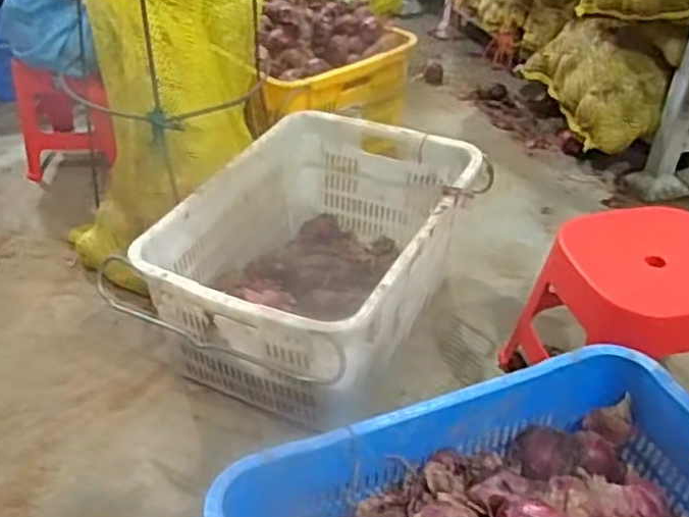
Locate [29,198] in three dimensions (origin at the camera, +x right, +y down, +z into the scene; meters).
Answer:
(-0.838, -0.158, 1.826)

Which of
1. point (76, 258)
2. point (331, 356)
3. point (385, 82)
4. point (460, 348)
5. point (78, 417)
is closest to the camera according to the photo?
point (331, 356)

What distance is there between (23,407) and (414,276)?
76.2 cm

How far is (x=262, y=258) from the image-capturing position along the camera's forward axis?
1.455m

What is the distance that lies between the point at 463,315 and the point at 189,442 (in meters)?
0.600

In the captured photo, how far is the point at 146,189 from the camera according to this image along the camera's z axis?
143.6cm

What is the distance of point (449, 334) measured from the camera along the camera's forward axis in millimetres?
1410

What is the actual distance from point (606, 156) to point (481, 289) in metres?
0.582

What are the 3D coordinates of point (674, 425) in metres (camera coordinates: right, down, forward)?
(0.418, 0.215, 0.922)

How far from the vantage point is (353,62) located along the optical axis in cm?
179.8

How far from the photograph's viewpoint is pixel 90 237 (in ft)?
5.164

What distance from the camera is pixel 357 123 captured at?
1.507 m

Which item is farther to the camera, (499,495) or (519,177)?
(519,177)

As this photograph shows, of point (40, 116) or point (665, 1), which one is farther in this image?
point (40, 116)

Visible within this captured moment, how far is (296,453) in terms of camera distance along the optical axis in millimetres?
814

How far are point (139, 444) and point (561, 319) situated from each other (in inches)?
34.70

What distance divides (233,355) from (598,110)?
1110 mm

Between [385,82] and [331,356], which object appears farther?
[385,82]

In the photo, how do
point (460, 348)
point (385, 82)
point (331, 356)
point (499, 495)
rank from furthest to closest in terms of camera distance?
point (385, 82)
point (460, 348)
point (331, 356)
point (499, 495)

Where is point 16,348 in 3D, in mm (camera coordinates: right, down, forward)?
(-674, 185, 1396)

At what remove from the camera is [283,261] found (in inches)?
56.94

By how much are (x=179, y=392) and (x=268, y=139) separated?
543mm

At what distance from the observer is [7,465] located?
3.783 feet
